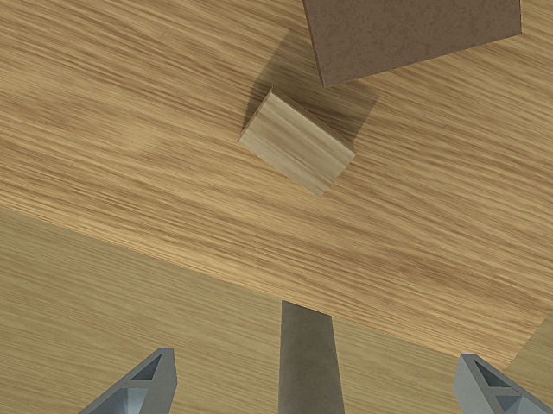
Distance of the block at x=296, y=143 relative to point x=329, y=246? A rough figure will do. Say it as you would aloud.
eleven centimetres
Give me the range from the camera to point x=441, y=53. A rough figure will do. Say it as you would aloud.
twenty-seven centimetres
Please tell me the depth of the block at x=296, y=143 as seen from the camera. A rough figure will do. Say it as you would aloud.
thirty-one centimetres
